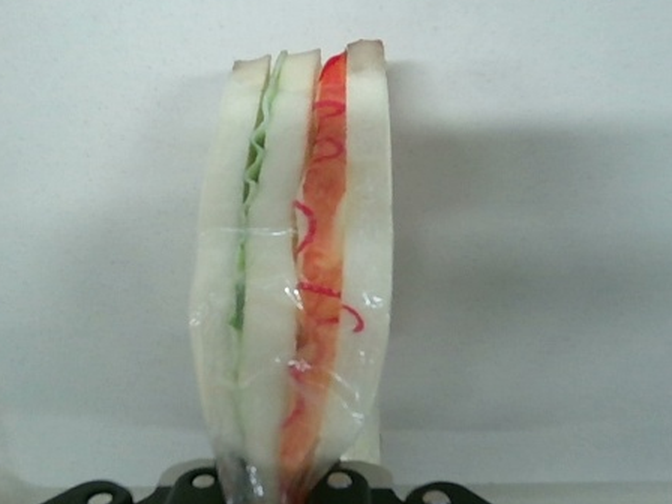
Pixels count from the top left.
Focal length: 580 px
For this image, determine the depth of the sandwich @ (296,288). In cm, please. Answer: 13.9 cm
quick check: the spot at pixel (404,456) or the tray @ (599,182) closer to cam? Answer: The tray @ (599,182)
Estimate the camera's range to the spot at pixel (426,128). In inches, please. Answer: 8.3 in
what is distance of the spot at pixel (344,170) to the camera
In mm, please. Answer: 153 mm
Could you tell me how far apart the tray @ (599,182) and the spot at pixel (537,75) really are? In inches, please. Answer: 1.8 in
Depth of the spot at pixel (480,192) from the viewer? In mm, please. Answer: 218 mm
